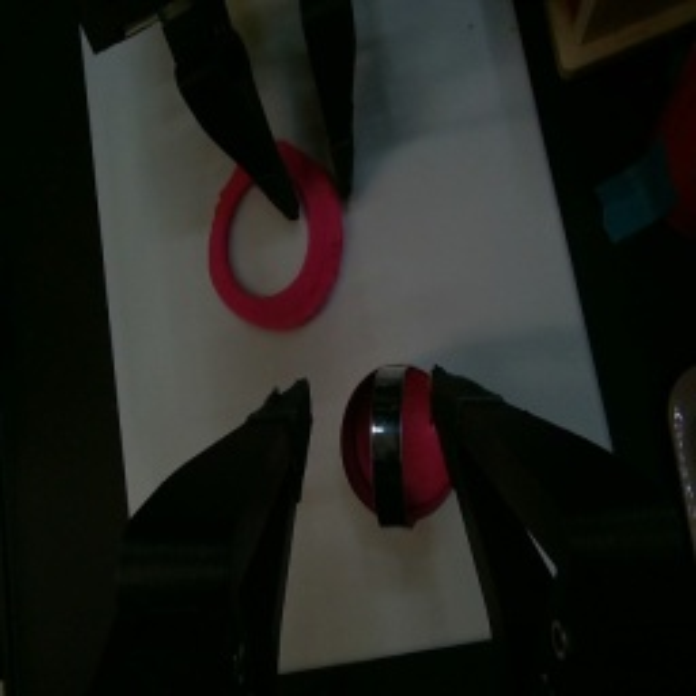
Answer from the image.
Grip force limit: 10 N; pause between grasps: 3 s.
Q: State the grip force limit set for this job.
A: The grip force limit is 10 N.
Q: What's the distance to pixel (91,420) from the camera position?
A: 27.3cm
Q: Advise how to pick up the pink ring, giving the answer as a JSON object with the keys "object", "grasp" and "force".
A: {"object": "pink ring", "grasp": "pinch one side of the band, with one finger inside the hole and one outside", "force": "gentle"}
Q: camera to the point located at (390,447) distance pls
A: 16.7cm
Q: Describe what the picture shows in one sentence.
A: In a dimly lit scene, a pink ring and a rounded pink object with a shiny band across it lie on a white surface, with dark gripper fingers reaching in from the top and bottom.
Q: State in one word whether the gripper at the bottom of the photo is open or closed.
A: Open
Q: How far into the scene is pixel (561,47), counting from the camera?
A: 22.0cm
